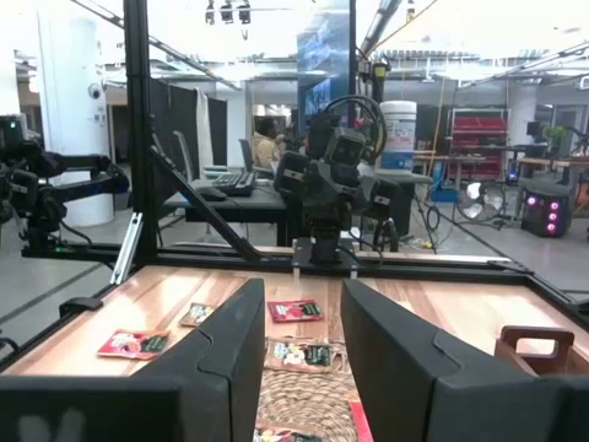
Prompt: From this vantage point, how far off is the spot at pixel (x=151, y=235)? Answer in meters. Format: JSON
Response: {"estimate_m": 0.78}

Prompt: From this vantage point, how far off is the spot at pixel (x=134, y=368)? Answer in meters. Format: JSON
Response: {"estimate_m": 0.43}

Prompt: From this vantage point, how far off is the spot at pixel (x=561, y=253)? Answer in meters. Format: JSON
Response: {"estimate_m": 3.88}

Prompt: From this vantage point, how far off is the spot at pixel (x=585, y=80)? Answer in meters. Format: JSON
Response: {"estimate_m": 4.73}

Prompt: From this vantage point, how far off is the spot at pixel (x=103, y=90)? Answer in meters. Format: JSON
Response: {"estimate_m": 3.62}

Prompt: From this vantage point, how far off is the spot at pixel (x=421, y=70)? Answer in meters. Format: JSON
Response: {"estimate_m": 4.70}

Prompt: depth of the spot at pixel (x=253, y=268)
Answer in meters. Format: JSON
Response: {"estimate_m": 0.78}

